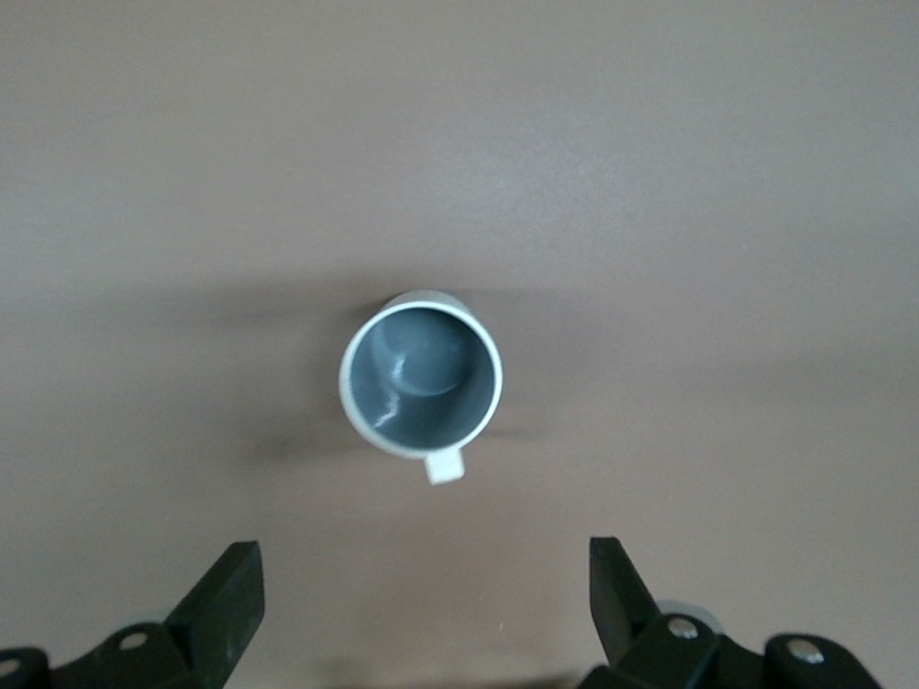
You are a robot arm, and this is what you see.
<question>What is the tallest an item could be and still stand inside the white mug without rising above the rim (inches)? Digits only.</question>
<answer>3.6</answer>
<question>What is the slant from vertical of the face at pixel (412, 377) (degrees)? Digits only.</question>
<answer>87</answer>
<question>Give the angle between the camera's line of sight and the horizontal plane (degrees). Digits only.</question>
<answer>79</answer>
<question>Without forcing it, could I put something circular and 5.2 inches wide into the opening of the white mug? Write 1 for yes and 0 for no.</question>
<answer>0</answer>
